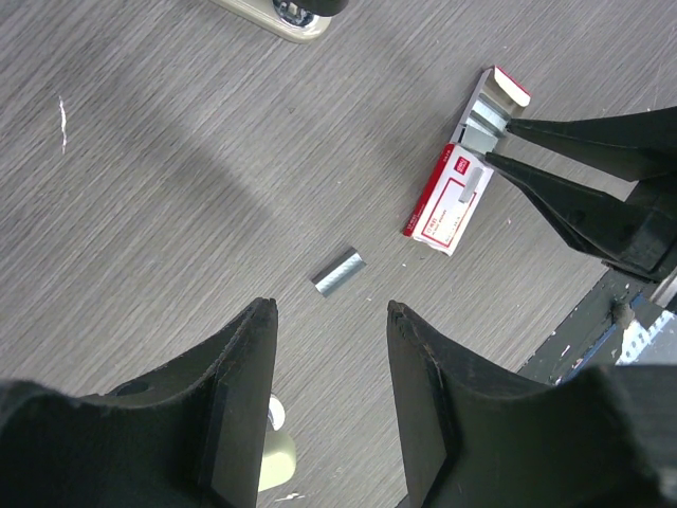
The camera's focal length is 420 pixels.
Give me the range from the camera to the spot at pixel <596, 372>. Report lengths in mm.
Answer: 36
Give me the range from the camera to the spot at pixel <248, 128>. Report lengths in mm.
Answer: 229
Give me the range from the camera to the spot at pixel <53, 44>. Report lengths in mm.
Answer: 187
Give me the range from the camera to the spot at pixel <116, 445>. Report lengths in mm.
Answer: 47
